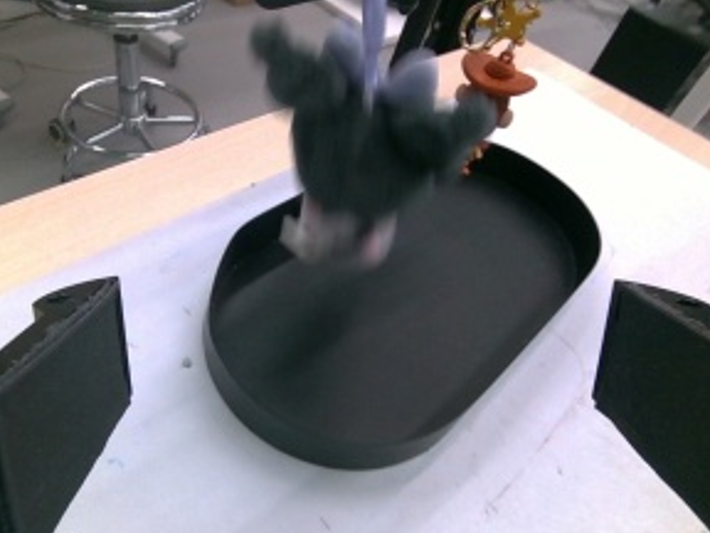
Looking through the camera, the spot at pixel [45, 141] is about 127 centimeters away.
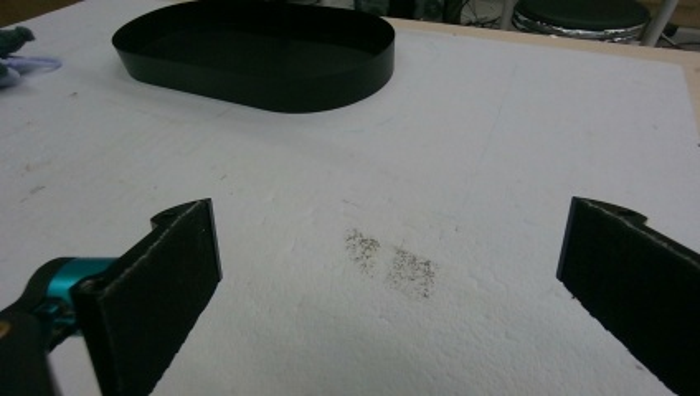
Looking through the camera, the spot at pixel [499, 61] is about 33 centimeters away.
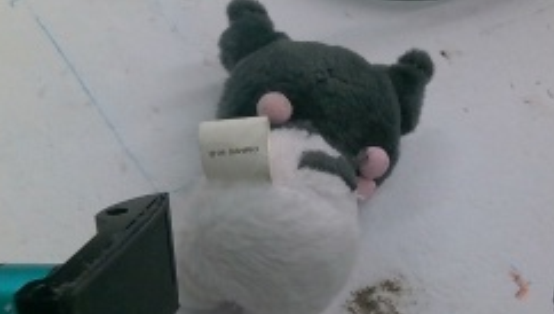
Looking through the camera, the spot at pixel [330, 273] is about 13 centimeters away.
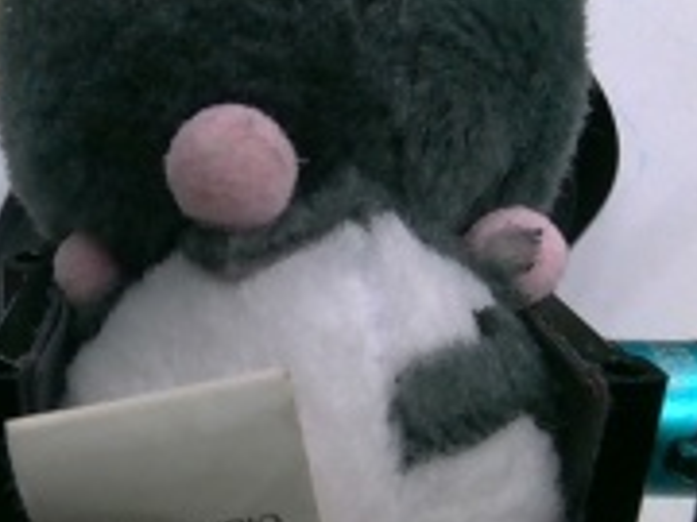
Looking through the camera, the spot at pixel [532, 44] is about 8 centimeters away.
